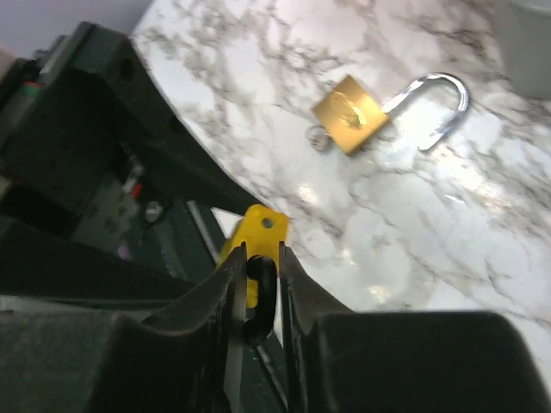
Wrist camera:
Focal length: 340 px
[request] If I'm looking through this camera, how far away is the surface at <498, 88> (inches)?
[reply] The surface at <498, 88> sits 10.4 in from the camera.
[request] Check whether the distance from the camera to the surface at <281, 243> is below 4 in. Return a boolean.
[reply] False
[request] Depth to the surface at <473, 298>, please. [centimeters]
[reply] From the viewpoint of this photo, the surface at <473, 298> is 25.3 cm away.
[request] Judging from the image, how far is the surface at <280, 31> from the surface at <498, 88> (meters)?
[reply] The estimated distance from the surface at <498, 88> to the surface at <280, 31> is 0.251 m.
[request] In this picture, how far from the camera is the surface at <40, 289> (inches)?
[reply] The z-distance from the camera to the surface at <40, 289> is 4.2 in.
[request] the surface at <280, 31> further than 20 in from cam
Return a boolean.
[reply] False
